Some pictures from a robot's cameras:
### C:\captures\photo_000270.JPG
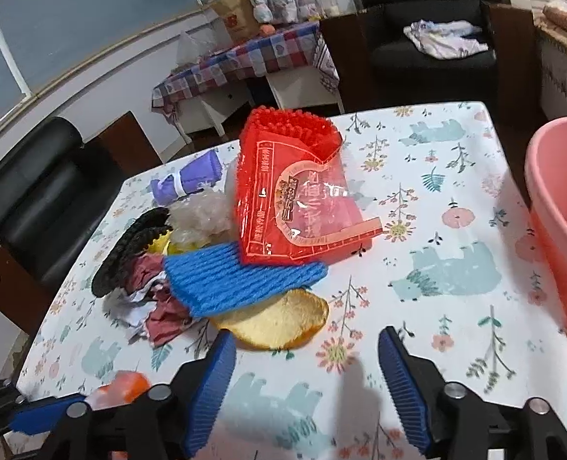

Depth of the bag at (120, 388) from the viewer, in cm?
around 11.5 centimetres
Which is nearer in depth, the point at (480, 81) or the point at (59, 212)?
the point at (480, 81)
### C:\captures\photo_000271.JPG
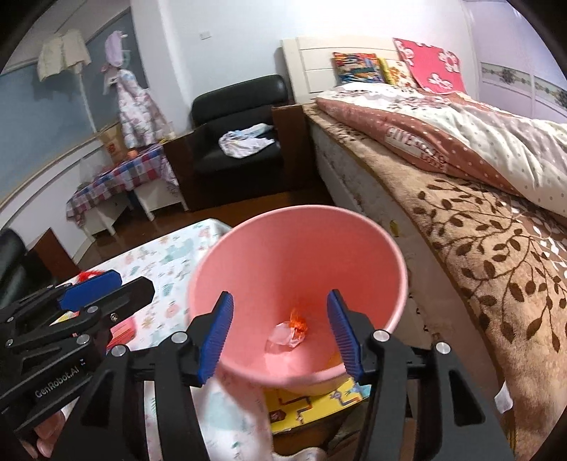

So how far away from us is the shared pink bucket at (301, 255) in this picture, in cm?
around 32.2 centimetres
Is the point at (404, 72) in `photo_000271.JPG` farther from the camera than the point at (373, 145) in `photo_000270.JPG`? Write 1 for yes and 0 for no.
1
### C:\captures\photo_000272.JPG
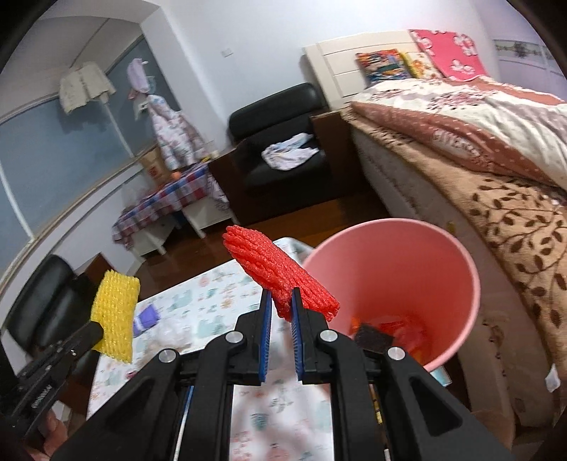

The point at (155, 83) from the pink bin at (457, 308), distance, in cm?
around 250.1 centimetres
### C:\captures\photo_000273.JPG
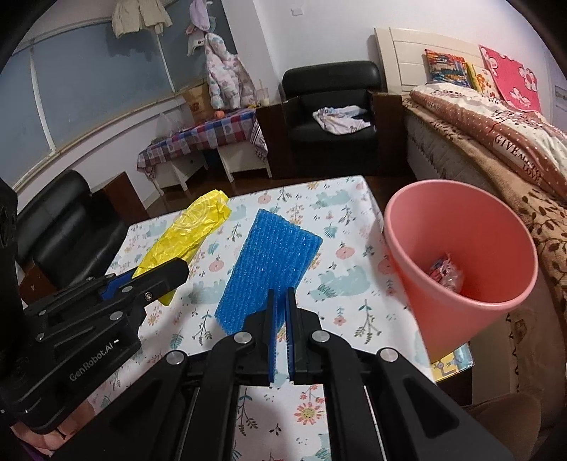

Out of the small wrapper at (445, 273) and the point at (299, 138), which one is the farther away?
the point at (299, 138)
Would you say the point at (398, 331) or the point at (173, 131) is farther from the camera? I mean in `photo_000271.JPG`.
the point at (173, 131)
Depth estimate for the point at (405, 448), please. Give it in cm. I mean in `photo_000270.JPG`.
around 9.7 centimetres
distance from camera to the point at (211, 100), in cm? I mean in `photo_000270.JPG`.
around 181.8 centimetres
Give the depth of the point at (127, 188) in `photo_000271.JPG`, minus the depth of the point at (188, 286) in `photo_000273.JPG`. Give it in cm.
103.4 centimetres
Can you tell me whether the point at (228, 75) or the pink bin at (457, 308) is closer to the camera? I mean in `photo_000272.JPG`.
the pink bin at (457, 308)
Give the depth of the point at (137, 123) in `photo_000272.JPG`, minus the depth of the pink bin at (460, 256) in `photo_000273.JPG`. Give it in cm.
150.8 centimetres
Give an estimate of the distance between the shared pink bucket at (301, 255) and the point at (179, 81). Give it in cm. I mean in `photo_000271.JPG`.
around 194.4 centimetres
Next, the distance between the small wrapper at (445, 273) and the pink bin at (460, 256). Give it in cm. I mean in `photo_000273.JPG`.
around 5.2 centimetres
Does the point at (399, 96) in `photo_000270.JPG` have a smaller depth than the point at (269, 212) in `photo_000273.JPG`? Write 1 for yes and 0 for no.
0
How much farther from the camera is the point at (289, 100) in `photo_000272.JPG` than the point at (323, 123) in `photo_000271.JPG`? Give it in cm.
62.4 centimetres
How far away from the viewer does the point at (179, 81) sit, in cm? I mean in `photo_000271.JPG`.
around 134.8 centimetres
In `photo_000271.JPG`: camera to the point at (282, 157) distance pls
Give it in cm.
around 122.9 centimetres
